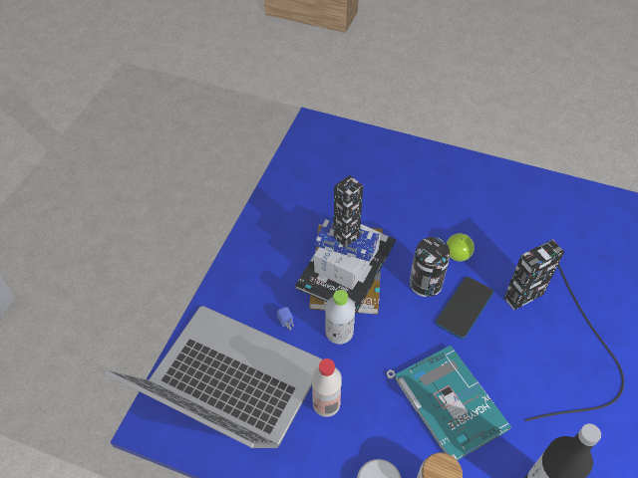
Q1. Let me know the depth of the box located at (533, 274). (in m) A rough figure will do.
A1. 1.4

Q2. Let me know the depth of the laptop located at (231, 378). (in m) A rough figure will do.
A2. 1.4

Q3. Let me know the depth of the phone located at (465, 308). (in m) A rough figure will do.
A3. 1.5

Q4. Let me know the depth of the surface at (209, 330). (in m) A rough figure will do.
A4. 1.5

Q5. Let me know the depth of the surface at (421, 247). (in m) A rough figure will do.
A5. 1.5

Q6. Let me know the depth of the surface at (167, 1). (in m) A rough figure will do.
A6. 3.8

